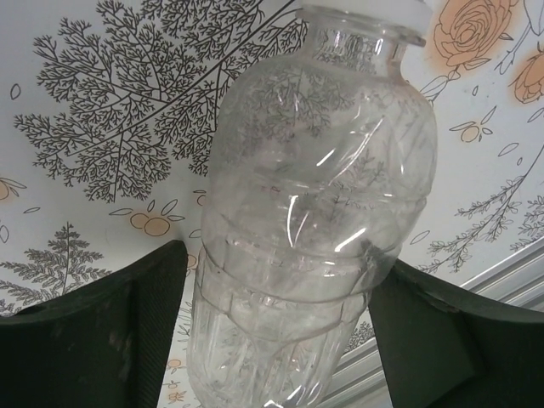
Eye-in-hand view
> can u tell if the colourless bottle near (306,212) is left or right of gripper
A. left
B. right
B. right
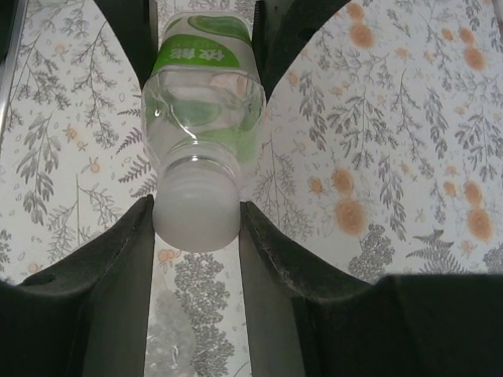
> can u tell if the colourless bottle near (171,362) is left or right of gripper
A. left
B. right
A. left
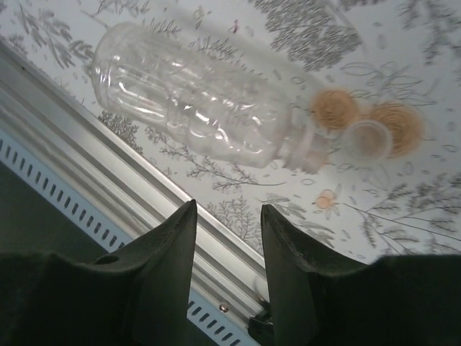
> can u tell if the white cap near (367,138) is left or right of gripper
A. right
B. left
A. right
